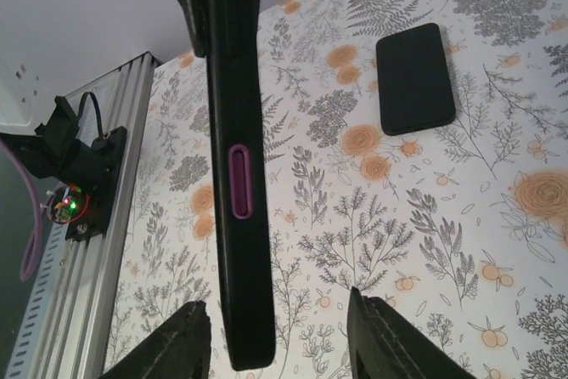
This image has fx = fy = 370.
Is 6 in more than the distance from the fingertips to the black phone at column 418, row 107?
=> Nope
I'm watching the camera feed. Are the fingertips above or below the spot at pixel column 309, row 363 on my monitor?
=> Above
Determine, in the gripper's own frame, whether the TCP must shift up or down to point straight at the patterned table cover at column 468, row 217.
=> Down
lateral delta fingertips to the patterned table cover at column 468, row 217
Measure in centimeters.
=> Right 14.9 cm
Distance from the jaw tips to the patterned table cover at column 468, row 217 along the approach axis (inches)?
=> Approximately 7.6 in
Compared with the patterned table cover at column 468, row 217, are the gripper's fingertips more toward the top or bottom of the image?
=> Bottom
